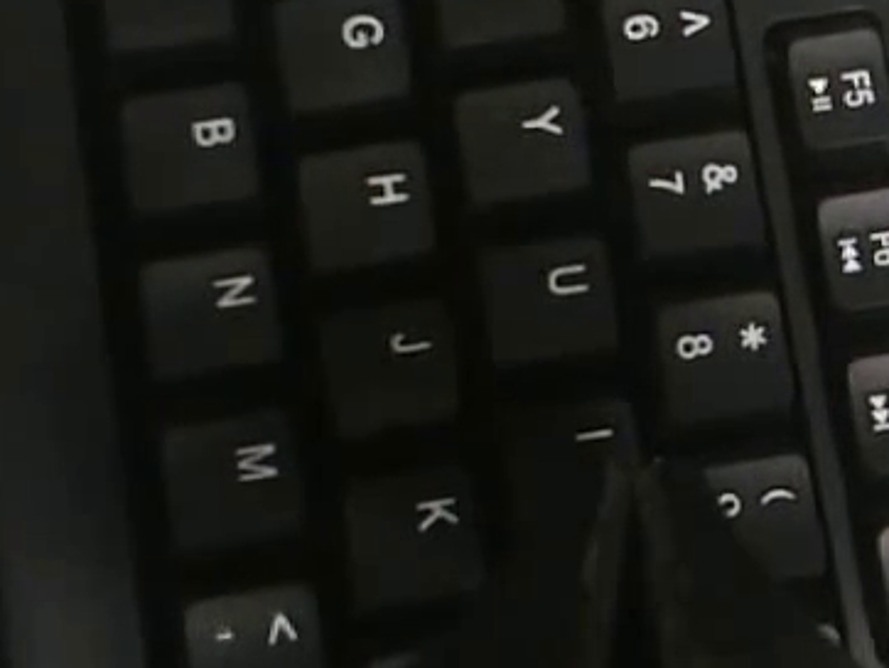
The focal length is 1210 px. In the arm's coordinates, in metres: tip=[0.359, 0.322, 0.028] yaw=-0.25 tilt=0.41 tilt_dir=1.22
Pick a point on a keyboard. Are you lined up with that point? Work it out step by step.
Keyboard: at (465, 109)
Going straight down, the gripper lands at: (618, 576)
Offset right in the image ≈ -0.019 m
Offset up in the image ≈ 0.053 m
Image right, in the arm's axes = (cos(yaw), sin(yaw)) = (cos(-0.25), sin(-0.25)) = (0.969, -0.247)
Image up, in the arm's axes = (-sin(yaw), cos(yaw)) = (0.247, 0.969)
Move = offset right × image right + offset up × image up = -0.019 × (0.969, -0.247) + 0.053 × (0.247, 0.969) = (-0.005, 0.056) m
New position = tip + move = (0.359, 0.322) + (-0.005, 0.056) = (0.354, 0.378) m
Distance to move = √((-0.005)² + 0.056²) = 0.056 m
Lined up (within 0.02 m)? 0.056 ≥ 0.02, so no
